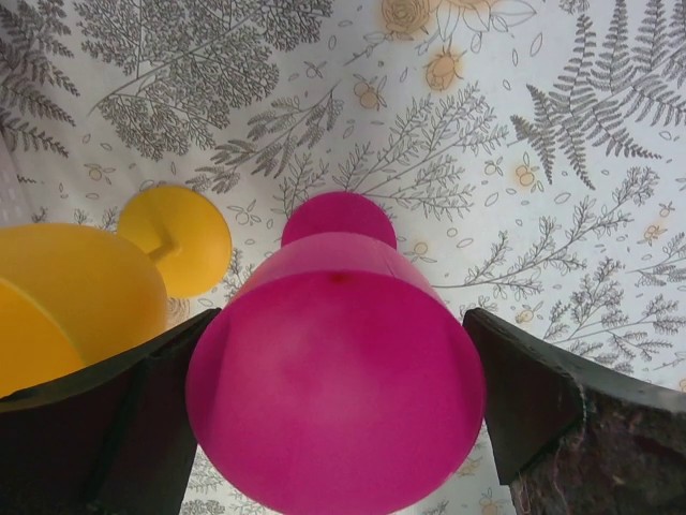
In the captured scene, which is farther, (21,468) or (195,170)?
(195,170)

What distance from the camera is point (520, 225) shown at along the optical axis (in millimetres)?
270

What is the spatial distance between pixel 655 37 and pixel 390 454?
272 mm

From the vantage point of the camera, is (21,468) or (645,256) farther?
(645,256)

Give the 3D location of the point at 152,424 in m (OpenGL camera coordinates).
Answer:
(-0.043, -0.036, -0.093)

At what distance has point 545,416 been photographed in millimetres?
88

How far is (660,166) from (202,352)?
0.951 ft

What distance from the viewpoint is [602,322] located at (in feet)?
0.955

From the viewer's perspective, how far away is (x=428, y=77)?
0.244m

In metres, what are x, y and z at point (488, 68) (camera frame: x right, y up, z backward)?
(0.082, 0.113, -0.242)

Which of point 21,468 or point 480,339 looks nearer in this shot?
point 21,468

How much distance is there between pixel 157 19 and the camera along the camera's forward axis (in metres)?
0.234

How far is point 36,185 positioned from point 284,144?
0.159m

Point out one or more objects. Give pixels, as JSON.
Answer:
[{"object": "yellow glass", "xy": [63, 311]}, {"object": "pink wine glass", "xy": [334, 396]}, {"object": "upright magenta wine glass", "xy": [332, 366]}]

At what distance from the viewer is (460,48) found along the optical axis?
239 mm

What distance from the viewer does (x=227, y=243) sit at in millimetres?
271

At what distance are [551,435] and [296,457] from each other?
0.076 metres

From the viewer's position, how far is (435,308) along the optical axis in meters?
0.111
